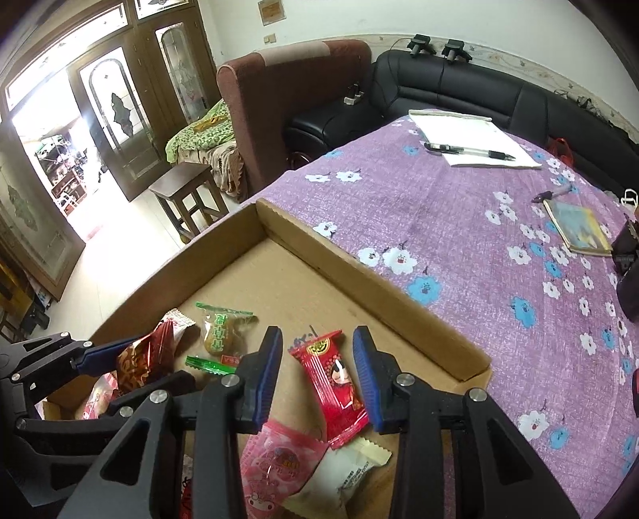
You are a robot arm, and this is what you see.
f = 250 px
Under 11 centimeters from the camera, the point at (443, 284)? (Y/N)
N
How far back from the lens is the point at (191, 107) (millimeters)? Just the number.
2169
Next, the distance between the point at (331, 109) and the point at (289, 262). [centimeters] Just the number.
119.2
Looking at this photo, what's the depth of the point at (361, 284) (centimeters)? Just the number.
14.1
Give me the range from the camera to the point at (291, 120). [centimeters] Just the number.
105.9
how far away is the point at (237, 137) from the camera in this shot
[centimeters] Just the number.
107.2
